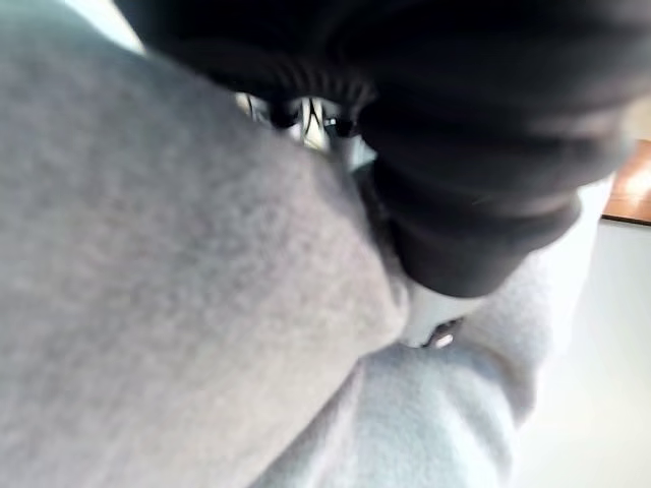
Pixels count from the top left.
Q1. Report the depth value at the spot at 185,434.
A1. 0.071 metres

Q2. How far away from the viewer does the spot at 407,169 sit?
A2. 0.061 metres

Q3. Which of the spot at 517,97 or the spot at 188,470 is the shorter distance from the camera?
A3. the spot at 517,97

Q4. How far away does the spot at 416,138 sit from the point where this was shot?
A4. 0.056 metres

Q5. Let me check the distance from the spot at 517,97 to the spot at 208,336.
A5. 0.075 metres

Q6. I want to know how far the spot at 208,336 is from the camera.
A6. 0.073 metres

Q7. In this picture, how far from the camera is the spot at 168,209?
A7. 0.060 metres

Q8. Now find how far the spot at 416,138 is from the spot at 407,169.
A8. 0.007 metres

